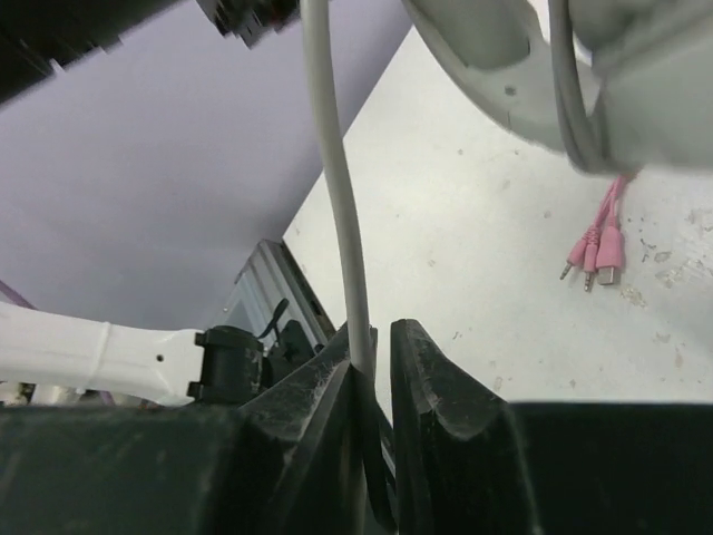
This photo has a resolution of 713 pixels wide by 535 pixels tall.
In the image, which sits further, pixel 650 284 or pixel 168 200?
pixel 168 200

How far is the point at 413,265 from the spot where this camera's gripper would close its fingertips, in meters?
0.35

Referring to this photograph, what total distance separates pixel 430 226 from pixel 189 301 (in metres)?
0.46

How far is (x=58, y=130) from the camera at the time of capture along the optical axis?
58.3cm

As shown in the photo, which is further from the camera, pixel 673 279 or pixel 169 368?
pixel 169 368

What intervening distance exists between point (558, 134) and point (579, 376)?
24.8 cm

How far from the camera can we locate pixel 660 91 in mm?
75

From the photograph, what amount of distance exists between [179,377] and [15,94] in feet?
1.08

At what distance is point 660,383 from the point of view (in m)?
0.29

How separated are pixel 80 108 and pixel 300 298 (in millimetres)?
338

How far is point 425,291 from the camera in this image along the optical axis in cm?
47.5

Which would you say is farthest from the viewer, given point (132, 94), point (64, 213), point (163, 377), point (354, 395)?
point (64, 213)

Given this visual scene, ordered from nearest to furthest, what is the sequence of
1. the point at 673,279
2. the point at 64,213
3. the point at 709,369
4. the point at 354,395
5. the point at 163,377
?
the point at 354,395, the point at 709,369, the point at 673,279, the point at 163,377, the point at 64,213

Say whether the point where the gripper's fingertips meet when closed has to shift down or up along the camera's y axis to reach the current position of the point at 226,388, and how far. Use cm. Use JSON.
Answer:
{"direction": "down", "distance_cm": 9.5}

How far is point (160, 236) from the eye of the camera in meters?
0.70

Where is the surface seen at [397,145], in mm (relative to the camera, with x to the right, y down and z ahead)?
(50, -147, 581)

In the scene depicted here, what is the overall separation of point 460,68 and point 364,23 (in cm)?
53.9

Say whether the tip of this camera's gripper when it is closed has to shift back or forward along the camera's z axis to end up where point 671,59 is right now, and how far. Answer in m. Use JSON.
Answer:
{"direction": "back", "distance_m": 0.078}

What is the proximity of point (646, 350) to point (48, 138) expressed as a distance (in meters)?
0.65

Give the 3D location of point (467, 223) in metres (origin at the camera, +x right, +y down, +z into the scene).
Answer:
(0.107, -0.042, 0.458)

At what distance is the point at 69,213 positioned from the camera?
63.9 cm

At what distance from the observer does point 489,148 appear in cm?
46.3

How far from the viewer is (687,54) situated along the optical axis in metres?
0.07

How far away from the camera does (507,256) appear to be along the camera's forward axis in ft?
1.35

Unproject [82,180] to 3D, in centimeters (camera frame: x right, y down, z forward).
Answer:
(-34.0, -10.9, 62.4)

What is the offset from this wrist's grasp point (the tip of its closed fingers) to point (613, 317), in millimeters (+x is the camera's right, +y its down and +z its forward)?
(172, 17, 177)
